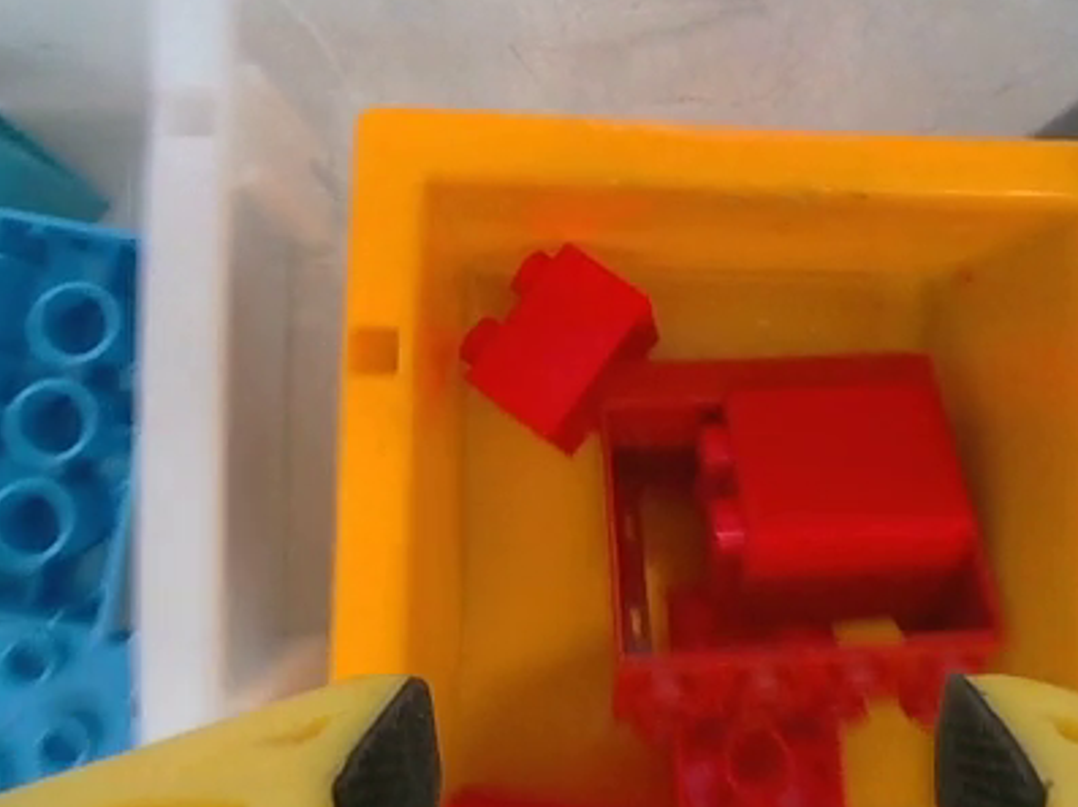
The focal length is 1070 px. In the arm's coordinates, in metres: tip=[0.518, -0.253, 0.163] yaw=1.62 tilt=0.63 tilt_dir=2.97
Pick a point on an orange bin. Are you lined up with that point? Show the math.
Orange bin: pixel (723, 169)
Going straight down, the gripper lands at: (604, 625)
Error right in the picture ≈ 0.014 m
Error up in the picture ≈ 0.067 m
Picture right, in the arm's axes = (cos(yaw), sin(yaw)) = (cos(1.62), sin(1.62)) = (-0.049, 0.999)
Picture up, in the arm's axes = (-sin(yaw), cos(yaw)) = (-0.999, -0.049)
Move = error right · picture right + error up · picture up = 0.014 · (-0.049, 0.999) + 0.067 · (-0.999, -0.049) = (-0.068, 0.011) m
Goal = tip + move = (0.518, -0.253) + (-0.068, 0.011) = (0.450, -0.242) m
Distance to move = √((-0.068)² + 0.011²) = 0.069 m
Lined up (within 0.02 m)? 0.069 ≥ 0.02, so no
